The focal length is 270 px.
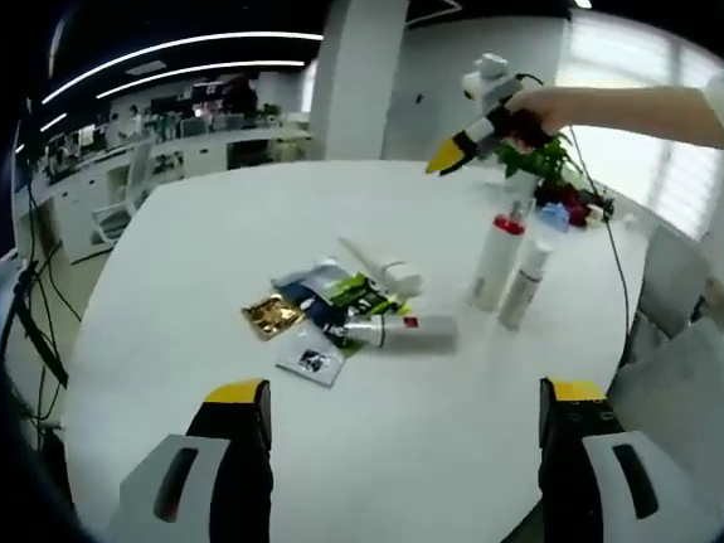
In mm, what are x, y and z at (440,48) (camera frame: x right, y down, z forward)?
(818, -2665, 2245)

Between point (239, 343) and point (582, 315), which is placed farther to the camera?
point (582, 315)

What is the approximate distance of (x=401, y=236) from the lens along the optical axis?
0.512m

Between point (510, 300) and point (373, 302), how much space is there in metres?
0.177

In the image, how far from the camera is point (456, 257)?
459 mm

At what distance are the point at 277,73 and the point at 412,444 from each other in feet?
20.750

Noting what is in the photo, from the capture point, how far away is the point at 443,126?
2.591 meters

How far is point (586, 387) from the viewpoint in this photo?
71 millimetres

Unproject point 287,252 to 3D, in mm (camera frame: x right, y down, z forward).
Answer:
(-124, -31, 430)

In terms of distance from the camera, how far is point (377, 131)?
273.1cm

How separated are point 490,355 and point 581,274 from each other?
402 millimetres

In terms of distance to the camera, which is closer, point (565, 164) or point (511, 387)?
point (511, 387)

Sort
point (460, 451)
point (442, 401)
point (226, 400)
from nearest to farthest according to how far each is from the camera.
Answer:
1. point (226, 400)
2. point (460, 451)
3. point (442, 401)

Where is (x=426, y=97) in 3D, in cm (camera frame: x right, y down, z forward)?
(70.6, -209.5, 264.6)

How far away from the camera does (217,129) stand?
2907mm

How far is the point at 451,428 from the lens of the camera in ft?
0.656

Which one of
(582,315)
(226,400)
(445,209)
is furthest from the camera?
(445,209)

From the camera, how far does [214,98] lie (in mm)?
3277

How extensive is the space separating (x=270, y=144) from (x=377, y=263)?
3404 mm

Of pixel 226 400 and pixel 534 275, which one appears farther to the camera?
pixel 534 275

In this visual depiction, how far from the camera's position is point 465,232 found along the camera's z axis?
560 mm

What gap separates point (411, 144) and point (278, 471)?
3.466m

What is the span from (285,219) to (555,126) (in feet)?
1.666
